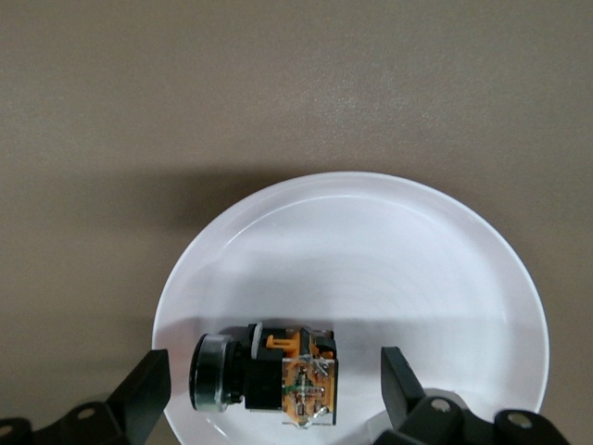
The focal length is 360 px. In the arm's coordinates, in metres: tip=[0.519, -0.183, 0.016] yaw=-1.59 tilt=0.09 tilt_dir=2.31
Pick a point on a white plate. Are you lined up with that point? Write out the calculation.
White plate: at (375, 259)
Going straight down, the gripper lands at: (274, 354)
Error right in the image: about 0.047 m
Error up in the image: about 0.040 m
Image right, in the arm's axes = (cos(yaw), sin(yaw)) = (cos(-1.59), sin(-1.59)) = (-0.019, -1.000)
Image up, in the arm's axes = (-sin(yaw), cos(yaw)) = (1.000, -0.019)
Move = error right * image right + error up * image up = 0.047 * (-0.019, -1.000) + 0.040 * (1.000, -0.019) = (0.039, -0.048) m
New position = tip + move = (0.519, -0.183) + (0.039, -0.048) = (0.558, -0.231) m
Distance to move = sqrt(0.039^2 + (-0.048)^2) = 0.062 m
Lined up (within 0.02 m)? 0.062 >= 0.02, so no
